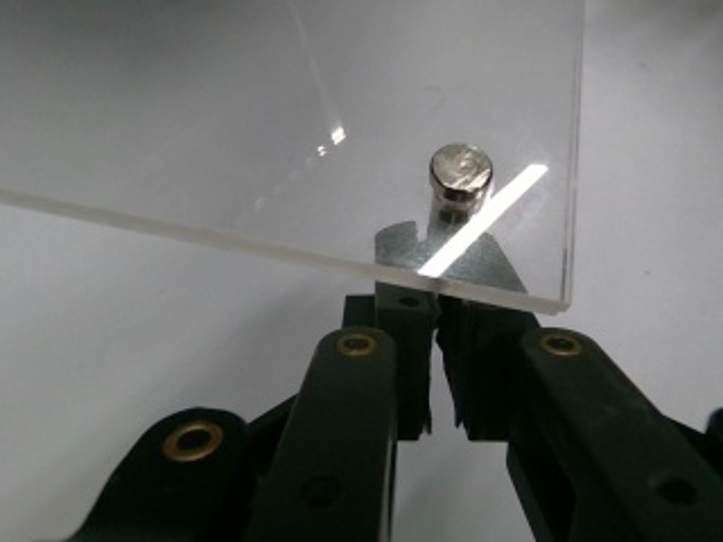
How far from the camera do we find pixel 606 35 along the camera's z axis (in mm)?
197

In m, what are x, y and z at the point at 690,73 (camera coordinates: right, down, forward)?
(0.140, -0.084, 0.198)

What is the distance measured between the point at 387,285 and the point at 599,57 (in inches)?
6.44

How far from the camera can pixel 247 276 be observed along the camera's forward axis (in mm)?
132

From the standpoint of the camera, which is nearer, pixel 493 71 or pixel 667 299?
pixel 667 299

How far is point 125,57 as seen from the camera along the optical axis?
14.5 cm

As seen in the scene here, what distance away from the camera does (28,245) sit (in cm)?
12.7

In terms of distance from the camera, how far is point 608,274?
0.496 feet

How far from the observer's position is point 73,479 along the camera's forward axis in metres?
0.109

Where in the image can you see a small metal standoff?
[459, 193]

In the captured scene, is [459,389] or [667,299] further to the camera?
[667,299]

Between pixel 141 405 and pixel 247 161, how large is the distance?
0.068 meters

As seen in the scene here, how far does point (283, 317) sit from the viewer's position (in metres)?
0.129

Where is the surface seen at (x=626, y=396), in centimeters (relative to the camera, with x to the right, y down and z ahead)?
(3.4, 1.6, 6.1)

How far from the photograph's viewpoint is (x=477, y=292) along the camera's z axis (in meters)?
0.087

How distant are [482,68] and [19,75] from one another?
144 mm

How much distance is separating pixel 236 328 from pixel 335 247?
1.28 inches

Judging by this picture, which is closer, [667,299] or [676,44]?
[667,299]
